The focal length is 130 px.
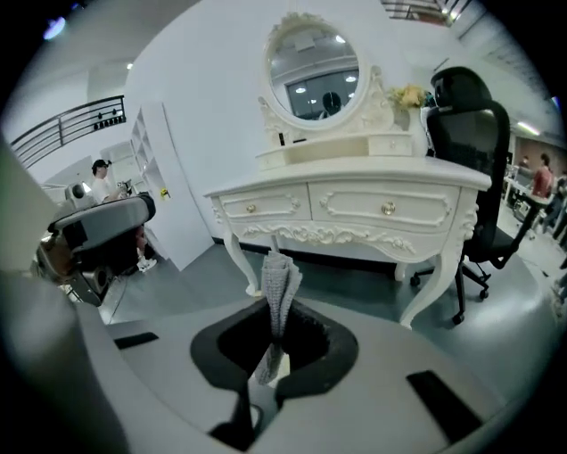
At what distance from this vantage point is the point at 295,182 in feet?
1.163

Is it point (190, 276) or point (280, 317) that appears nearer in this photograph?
point (280, 317)

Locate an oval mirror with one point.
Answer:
(315, 66)

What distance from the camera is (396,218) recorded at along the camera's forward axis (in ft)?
0.883

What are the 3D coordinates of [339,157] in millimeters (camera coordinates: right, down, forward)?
(237, -296, 515)

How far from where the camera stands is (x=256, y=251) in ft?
4.373

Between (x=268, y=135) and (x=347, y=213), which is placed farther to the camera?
(x=268, y=135)

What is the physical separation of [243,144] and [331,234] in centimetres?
79.2

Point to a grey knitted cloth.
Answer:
(279, 282)

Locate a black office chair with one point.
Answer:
[472,150]

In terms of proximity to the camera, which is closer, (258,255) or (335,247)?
(335,247)

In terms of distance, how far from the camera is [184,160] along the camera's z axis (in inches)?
44.37

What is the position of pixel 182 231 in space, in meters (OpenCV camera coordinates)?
(-1.156, 0.047, 1.324)

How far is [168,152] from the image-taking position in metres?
1.048

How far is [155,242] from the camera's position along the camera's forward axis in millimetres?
1483

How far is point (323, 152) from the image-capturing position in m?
0.545

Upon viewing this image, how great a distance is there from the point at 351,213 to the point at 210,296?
119.4cm

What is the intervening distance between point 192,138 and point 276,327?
1.449m

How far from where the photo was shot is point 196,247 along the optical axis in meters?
1.467

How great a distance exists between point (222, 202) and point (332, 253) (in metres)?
0.806
